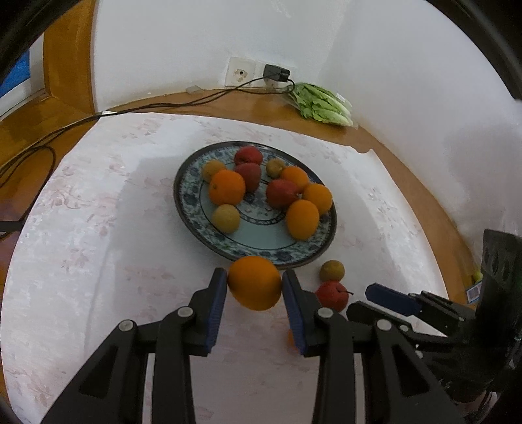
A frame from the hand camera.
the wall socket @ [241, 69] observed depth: 42cm.
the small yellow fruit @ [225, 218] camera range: 17cm.
